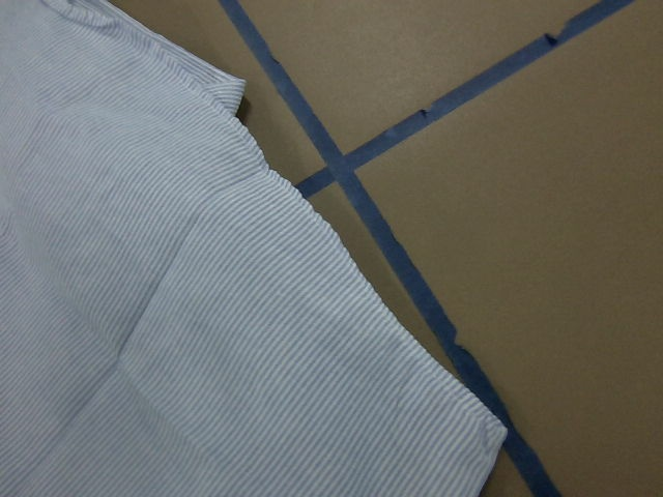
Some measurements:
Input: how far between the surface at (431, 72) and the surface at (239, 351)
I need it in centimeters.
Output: Straight line: 16.8 centimeters.
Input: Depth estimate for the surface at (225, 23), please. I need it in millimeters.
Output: I'd say 287 millimeters.
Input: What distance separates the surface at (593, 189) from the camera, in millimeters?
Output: I'd estimate 213 millimeters.
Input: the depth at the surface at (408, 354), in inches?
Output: Estimated at 7.9 inches.
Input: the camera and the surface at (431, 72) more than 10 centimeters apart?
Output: Yep
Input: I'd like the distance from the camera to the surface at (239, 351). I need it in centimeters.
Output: That's 20.7 centimeters.
